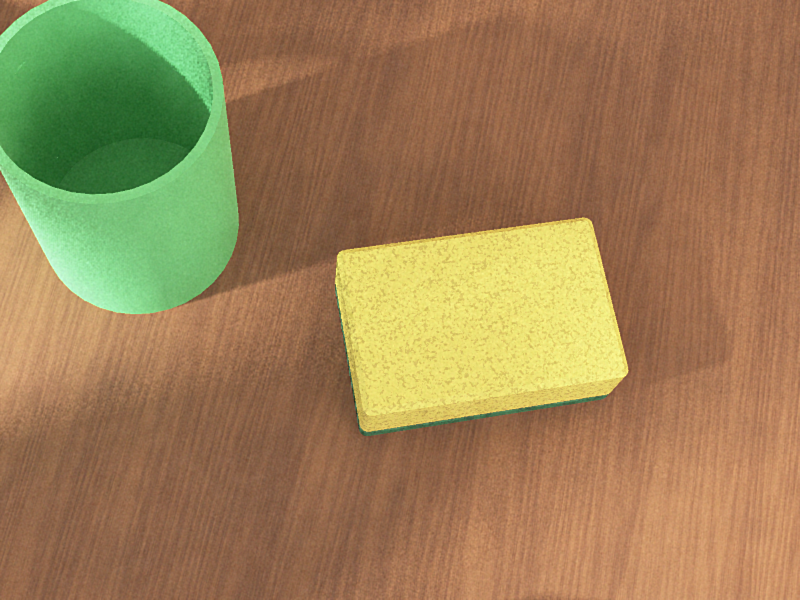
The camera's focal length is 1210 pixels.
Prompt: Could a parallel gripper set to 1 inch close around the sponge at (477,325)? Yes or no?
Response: No

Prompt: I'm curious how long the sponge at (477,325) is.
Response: ~3.7 inches

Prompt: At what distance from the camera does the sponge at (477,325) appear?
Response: ~16.1 inches

